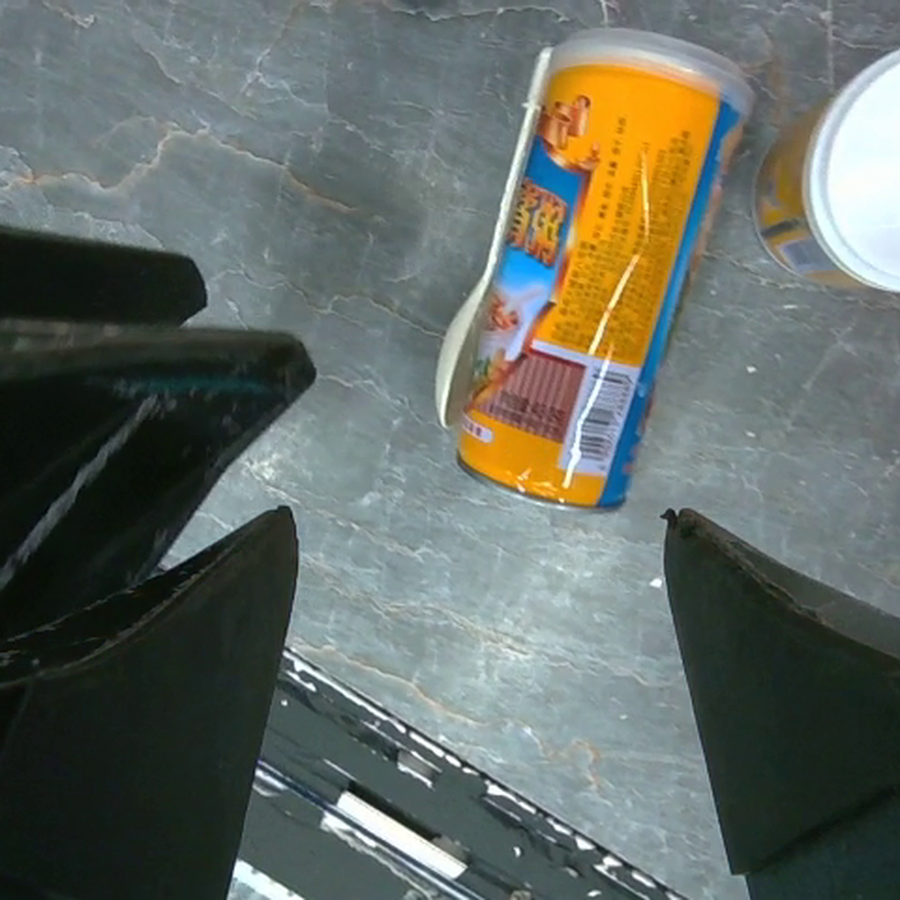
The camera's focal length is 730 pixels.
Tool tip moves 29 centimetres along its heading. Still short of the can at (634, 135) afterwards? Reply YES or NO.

NO

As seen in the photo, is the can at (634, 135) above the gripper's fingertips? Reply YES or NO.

YES.

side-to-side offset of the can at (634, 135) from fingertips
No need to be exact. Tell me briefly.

5 centimetres to the right.

